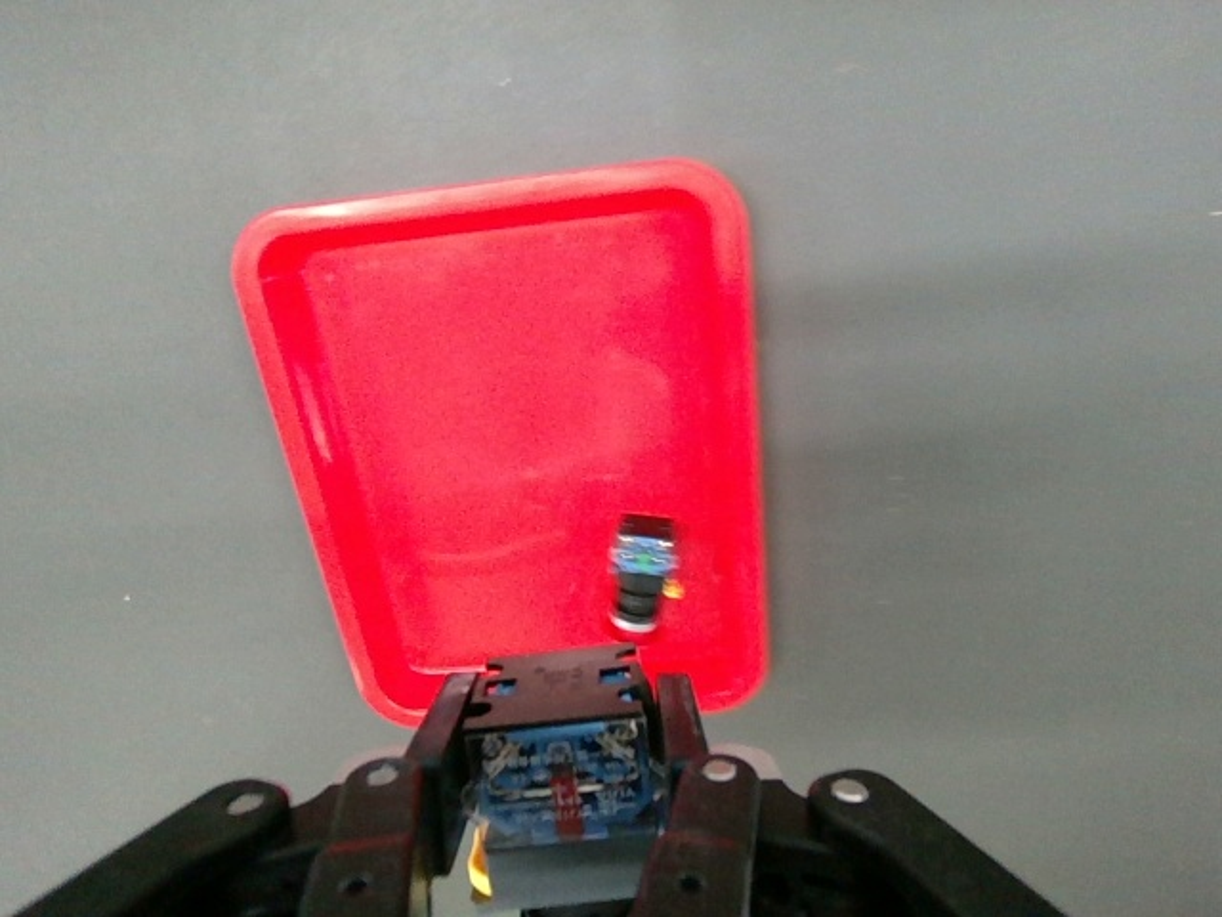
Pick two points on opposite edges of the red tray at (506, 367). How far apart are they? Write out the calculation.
Physical size ≈ 26.9 cm
Opposite edges: (288, 457), (757, 431)
Size in pixels = √((757 − 288)² + (457 − 431)²) = 470 px
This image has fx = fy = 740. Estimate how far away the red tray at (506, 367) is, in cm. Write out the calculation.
Distance = focal length × physical size ÷ size in pixels = 740 × 26.9 ÷ 470 = 42.4 cm
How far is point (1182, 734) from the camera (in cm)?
49.9
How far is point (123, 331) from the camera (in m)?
0.43
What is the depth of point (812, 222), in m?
0.39
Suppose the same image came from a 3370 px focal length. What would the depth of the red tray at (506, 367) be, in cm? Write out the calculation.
Distance = focal length × physical size ÷ size in pixels = 3370 × 26.9 ÷ 470 = 192.9 cm
